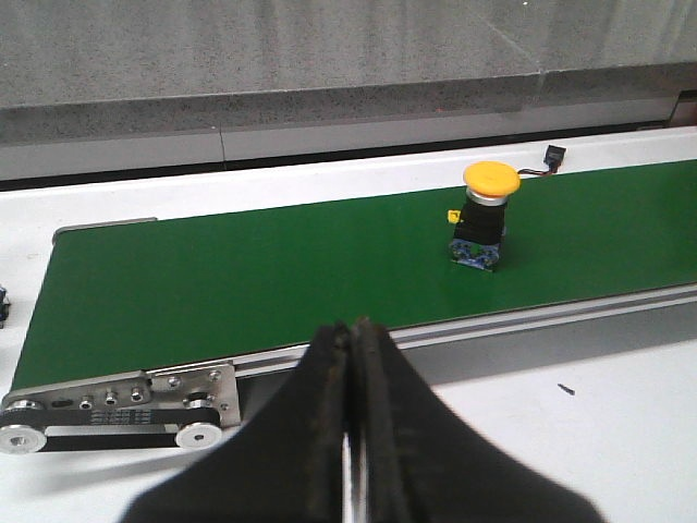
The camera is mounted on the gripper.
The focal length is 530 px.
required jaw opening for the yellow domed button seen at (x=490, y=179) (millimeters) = 37
